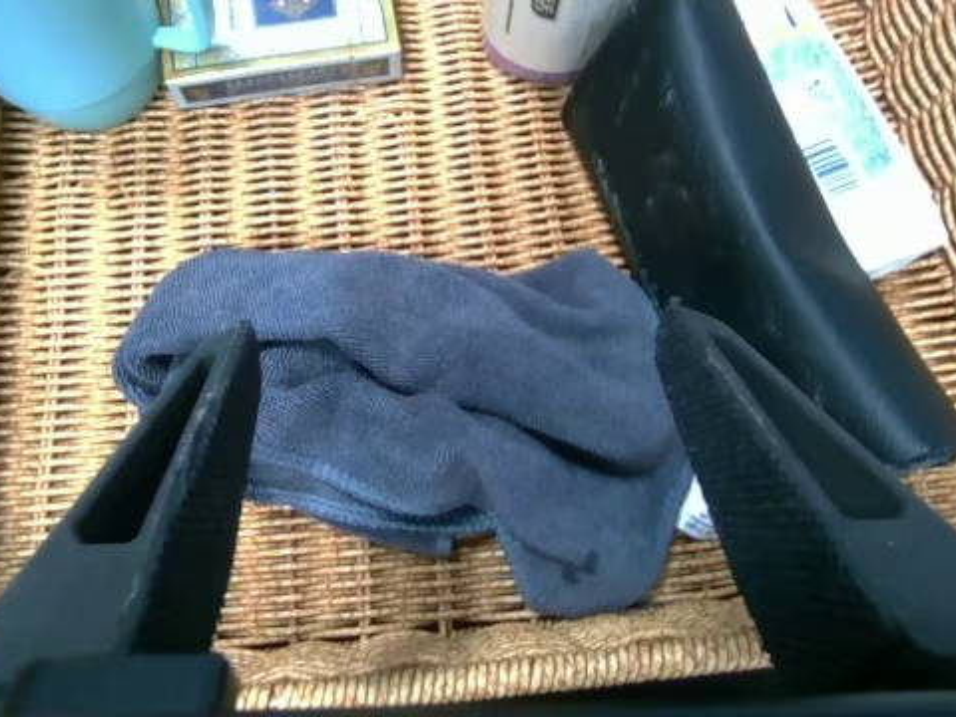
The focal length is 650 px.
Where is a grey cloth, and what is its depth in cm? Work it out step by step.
Pixel: (419, 407)
Edge pixels: (361, 532), (465, 267)
Span in pixels = sqrt((465 - 361)**2 + (532 - 267)**2) = 285 px
Physical span ~ 10.2 cm
Depth = focal length * physical span / span in pixels = 650 * 10.2 / 285 = 23.3 cm
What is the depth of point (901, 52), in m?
0.262
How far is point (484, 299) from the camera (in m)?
0.230
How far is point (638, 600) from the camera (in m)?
0.222
